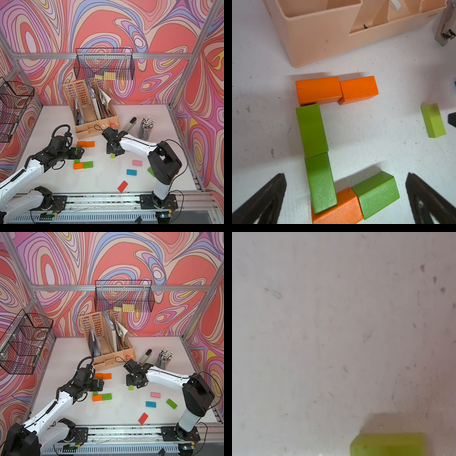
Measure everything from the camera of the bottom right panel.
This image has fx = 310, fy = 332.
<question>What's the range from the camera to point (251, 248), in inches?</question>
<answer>5.8 in</answer>
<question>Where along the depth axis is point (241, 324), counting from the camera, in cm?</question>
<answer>15.0 cm</answer>
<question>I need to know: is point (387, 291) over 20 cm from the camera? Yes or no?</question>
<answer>no</answer>
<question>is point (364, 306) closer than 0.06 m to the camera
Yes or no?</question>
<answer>no</answer>
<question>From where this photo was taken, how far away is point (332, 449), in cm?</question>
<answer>14.1 cm</answer>
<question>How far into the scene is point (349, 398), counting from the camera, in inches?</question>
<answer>5.4 in</answer>
